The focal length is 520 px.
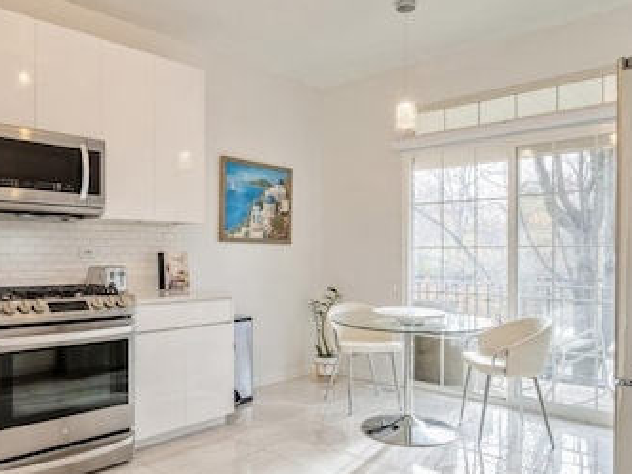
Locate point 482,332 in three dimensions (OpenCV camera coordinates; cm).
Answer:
(99, 59, 327)

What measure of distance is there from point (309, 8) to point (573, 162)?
2183mm

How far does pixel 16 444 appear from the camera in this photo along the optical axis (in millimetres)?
2436

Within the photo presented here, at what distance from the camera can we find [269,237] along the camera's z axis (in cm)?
482

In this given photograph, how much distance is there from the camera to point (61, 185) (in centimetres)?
292

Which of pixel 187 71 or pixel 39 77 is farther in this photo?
pixel 187 71

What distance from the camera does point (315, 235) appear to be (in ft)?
17.7

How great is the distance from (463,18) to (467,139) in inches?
37.0

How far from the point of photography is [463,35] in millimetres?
4232

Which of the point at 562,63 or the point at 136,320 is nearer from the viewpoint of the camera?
the point at 136,320

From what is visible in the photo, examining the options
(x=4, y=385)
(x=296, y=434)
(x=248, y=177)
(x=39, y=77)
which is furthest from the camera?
(x=248, y=177)

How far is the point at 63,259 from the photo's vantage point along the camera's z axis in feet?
10.9

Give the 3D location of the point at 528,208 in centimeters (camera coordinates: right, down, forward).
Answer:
(159, -20, 418)

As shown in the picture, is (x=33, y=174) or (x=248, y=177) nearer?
(x=33, y=174)

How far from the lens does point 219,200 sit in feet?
14.4

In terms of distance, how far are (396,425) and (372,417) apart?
0.27 metres

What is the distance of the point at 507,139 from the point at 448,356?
184 centimetres

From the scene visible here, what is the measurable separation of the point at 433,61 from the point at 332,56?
863mm

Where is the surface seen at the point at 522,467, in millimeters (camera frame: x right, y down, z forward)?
(1158, 1318, 3045)

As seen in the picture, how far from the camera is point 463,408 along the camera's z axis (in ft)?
12.2

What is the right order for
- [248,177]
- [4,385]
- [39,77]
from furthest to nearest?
[248,177], [39,77], [4,385]

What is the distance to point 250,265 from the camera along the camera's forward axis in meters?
4.65

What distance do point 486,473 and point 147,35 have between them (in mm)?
3704
